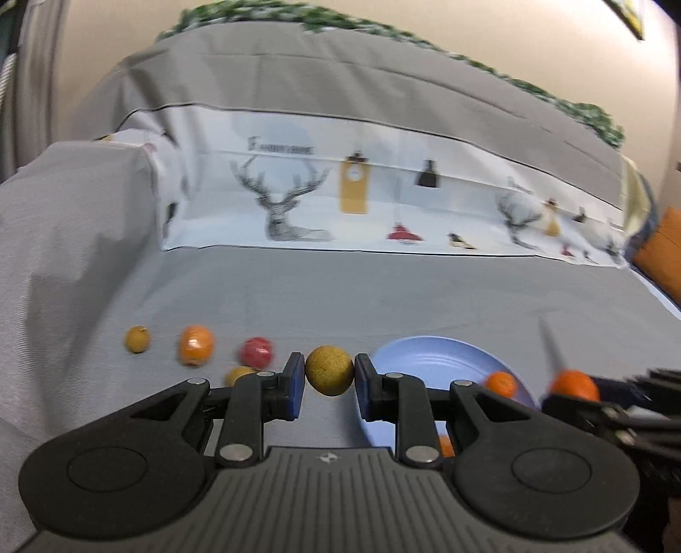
[request] Of the spot at (404, 149) and the spot at (183, 318), which has the smaller depth? Format: JSON
[reply] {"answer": "spot at (183, 318)"}
[request] Work out how far the spot at (404, 149) is from the spot at (215, 486). Give it in centimeters. Format: JSON
[reply] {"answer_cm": 69.3}
[request] Give the depth of the spot at (433, 62) relative to the camera. Give it in centimeters. Format: JSON
[reply] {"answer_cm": 58.4}
[request] Next: depth of the spot at (67, 382) minus depth of the spot at (215, 486). Give it in centimeters. Format: JSON
[reply] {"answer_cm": 13.2}
[request] For this image, determine the depth of the spot at (121, 400). Give it in centimeters. Format: JSON
[reply] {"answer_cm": 23.0}
